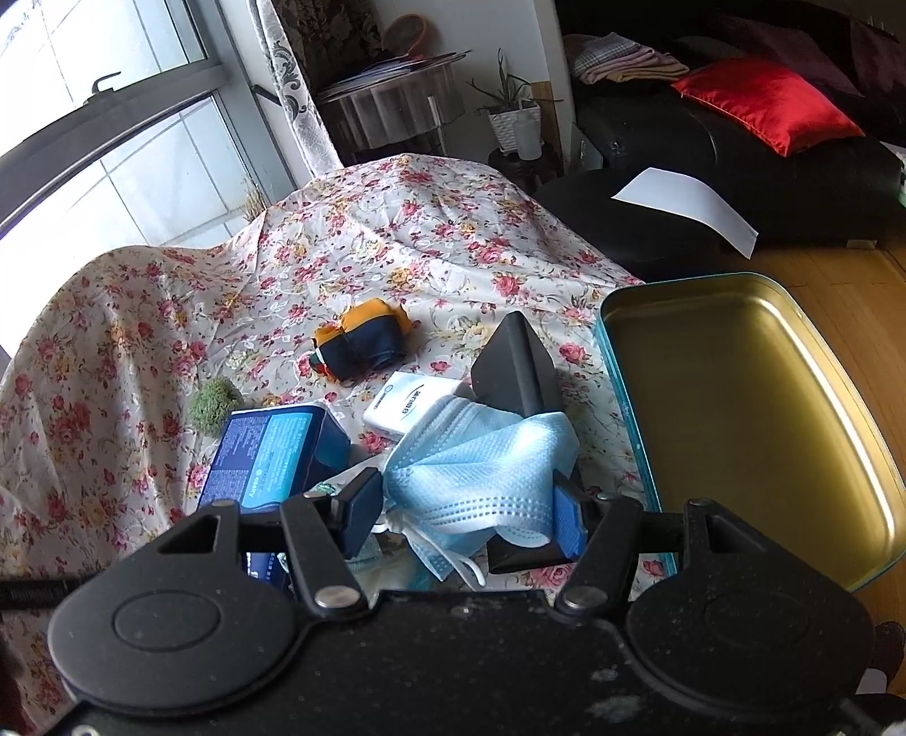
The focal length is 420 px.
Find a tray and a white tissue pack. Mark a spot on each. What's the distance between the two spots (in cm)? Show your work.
Tray: pixel (740, 410), depth ≈ 27.1 cm
White tissue pack: pixel (404, 399), depth ≈ 28.8 cm
Offset across the image ≈ 25.2 cm
Depth offset = 28.8 − 27.1 = 1.7 cm
Straight-line distance = √(offset across the image² + depth offset²) = √(25.2² + 1.7²) = 25.3 cm
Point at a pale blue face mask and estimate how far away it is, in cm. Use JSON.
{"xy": [470, 474], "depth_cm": 13.6}
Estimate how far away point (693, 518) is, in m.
0.083
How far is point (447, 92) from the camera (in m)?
0.751
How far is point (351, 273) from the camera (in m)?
0.481
